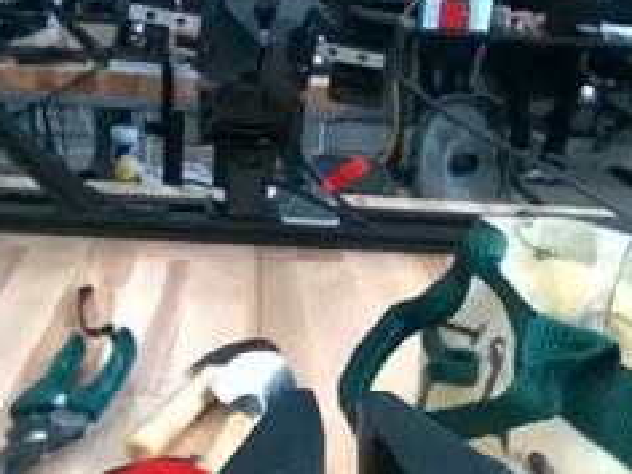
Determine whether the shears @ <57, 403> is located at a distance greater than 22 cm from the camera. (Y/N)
Y
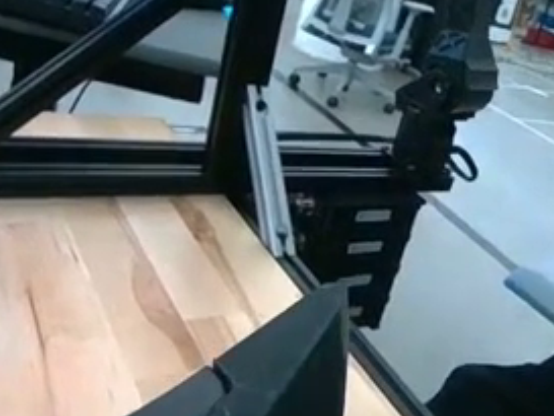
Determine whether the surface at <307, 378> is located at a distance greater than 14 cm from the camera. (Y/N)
N
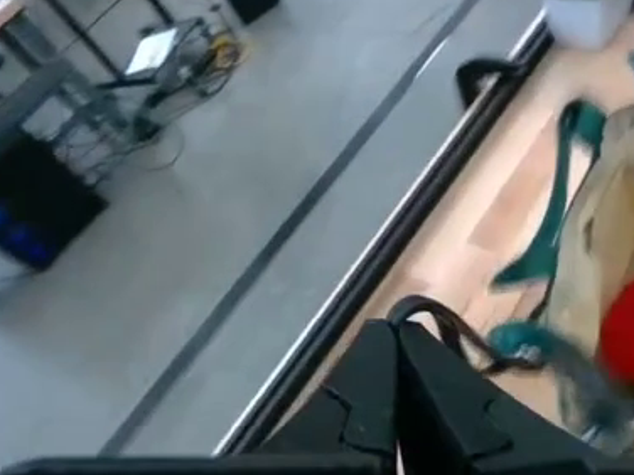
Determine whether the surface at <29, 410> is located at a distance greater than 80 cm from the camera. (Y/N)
Y
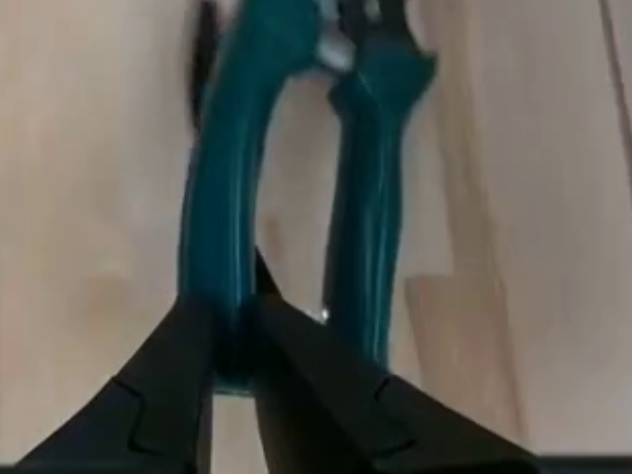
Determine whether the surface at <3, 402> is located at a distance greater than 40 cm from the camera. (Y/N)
N
